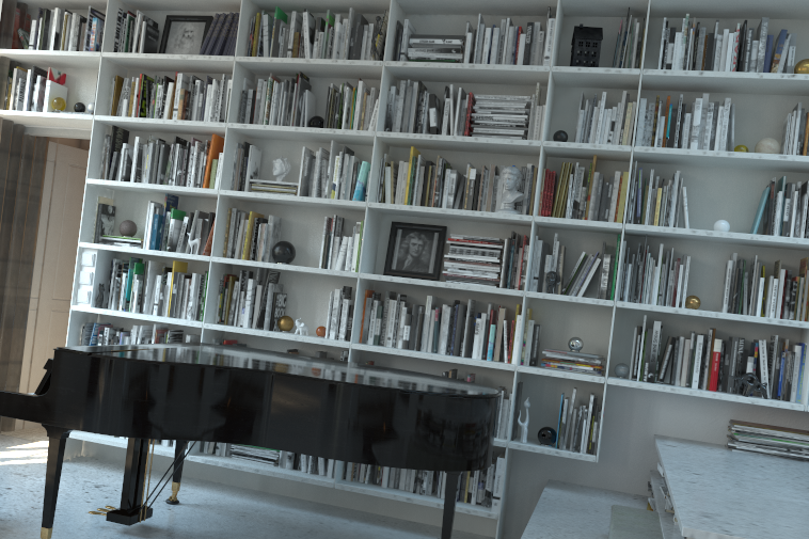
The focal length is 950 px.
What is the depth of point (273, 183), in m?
5.27
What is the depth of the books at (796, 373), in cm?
437.6
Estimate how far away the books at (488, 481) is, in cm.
481.2
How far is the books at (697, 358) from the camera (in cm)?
451.3
